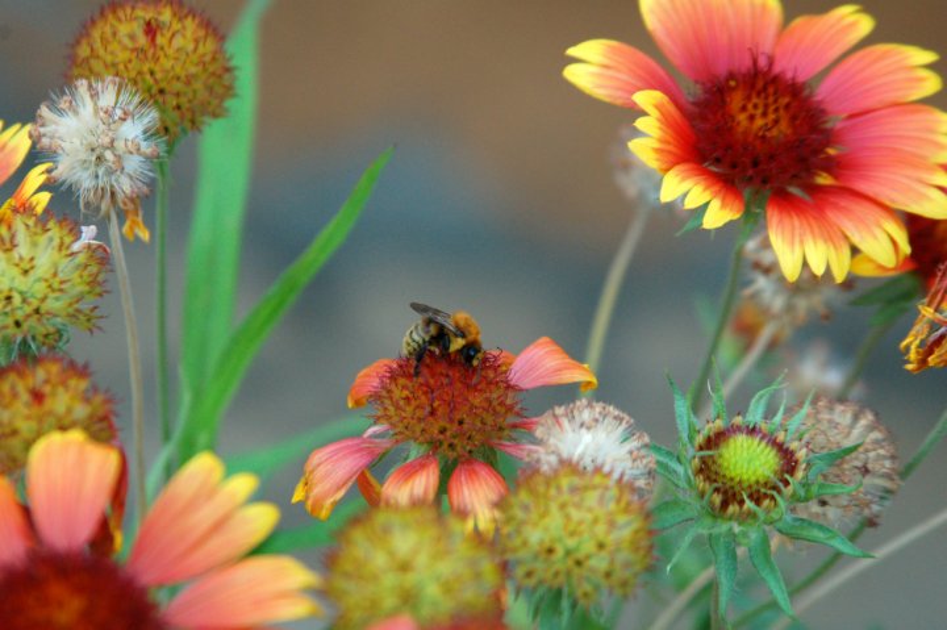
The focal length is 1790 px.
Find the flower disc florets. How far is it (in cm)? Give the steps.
Location: (575, 533)
Endpoints: (500, 512), (651, 554)
Apparent span = sqrt((651 - 500)^2 + (554 - 512)^2) = 157 px
Physical span ≈ 1.9 cm
Distance = focal length * physical span / apparent span = 1790 * 1.9 / 157 = 21.7 cm
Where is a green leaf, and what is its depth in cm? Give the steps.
Location: (268, 320)
Endpoints: (179, 454), (389, 149)
Apparent span = sqrt((389 - 179)^2 + (454 - 149)^2) = 370 px
Physical span ≈ 6.5 cm
Distance = focal length * physical span / apparent span = 1790 * 6.5 / 370 = 31.4 cm
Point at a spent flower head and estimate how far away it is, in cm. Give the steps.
Location: (101, 146)
Endpoints: (74, 83), (145, 240)
Apparent span = sqrt((145 - 74)^2 + (240 - 83)^2) = 172 px
Physical span ≈ 2.5 cm
Distance = focal length * physical span / apparent span = 1790 * 2.5 / 172 = 26.0 cm
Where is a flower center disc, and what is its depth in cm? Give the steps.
Location: (762, 130)
Endpoints: (693, 100), (833, 161)
Apparent span = sqrt((833 - 693)^2 + (161 - 100)^2) = 153 px
Physical span ≈ 2.6 cm
Distance = focal length * physical span / apparent span = 1790 * 2.6 / 153 = 30.4 cm
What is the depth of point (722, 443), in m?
0.249
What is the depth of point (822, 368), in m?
0.402
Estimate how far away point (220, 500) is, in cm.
21.5
